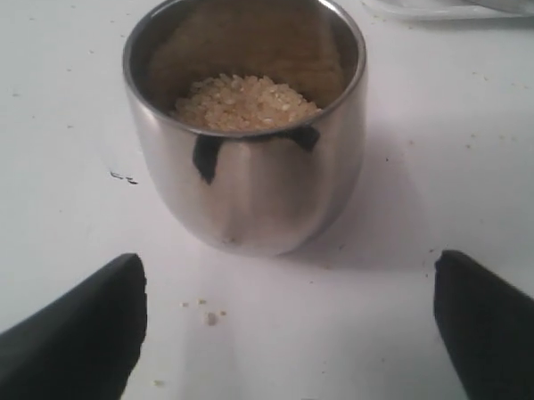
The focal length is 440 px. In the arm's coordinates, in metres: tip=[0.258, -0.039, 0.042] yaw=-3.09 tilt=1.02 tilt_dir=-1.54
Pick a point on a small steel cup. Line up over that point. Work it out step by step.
Small steel cup: pixel (254, 192)
Spot straight below the gripper: (286, 326)
Offset right in the picture ≈ -0.010 m
Offset up in the picture ≈ 0.019 m
Picture right, in the arm's axes = (cos(yaw), sin(yaw)) = (cos(-3.09), sin(-3.09)) = (-0.999, -0.052)
Picture up, in the arm's axes = (-sin(yaw), cos(yaw)) = (0.052, -0.999)
Move = offset right × picture right + offset up × picture up = -0.010 × (-0.999, -0.052) + 0.019 × (0.052, -0.999) = (0.011, -0.018) m
Goal = tip + move = (0.258, -0.039) + (0.011, -0.018) = (0.269, -0.057) m
Length of the move = √(0.011² + (-0.018)²) = 0.021 m
Already lined up (within 0.02 m)? 0.021 ≥ 0.02, so no
